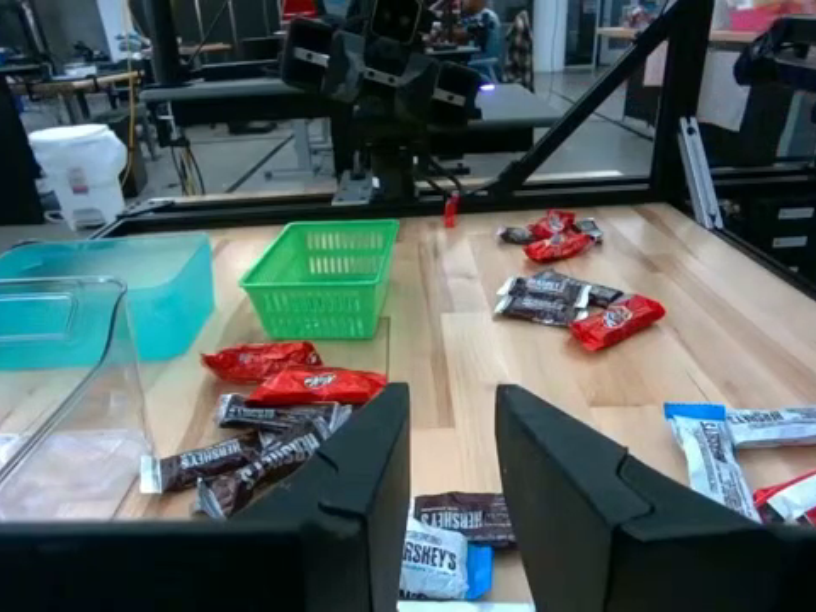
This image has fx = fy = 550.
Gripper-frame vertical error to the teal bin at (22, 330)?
101 millimeters down.
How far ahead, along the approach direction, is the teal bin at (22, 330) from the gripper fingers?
289 millimeters.
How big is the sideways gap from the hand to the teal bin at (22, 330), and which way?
303 millimeters to the left.
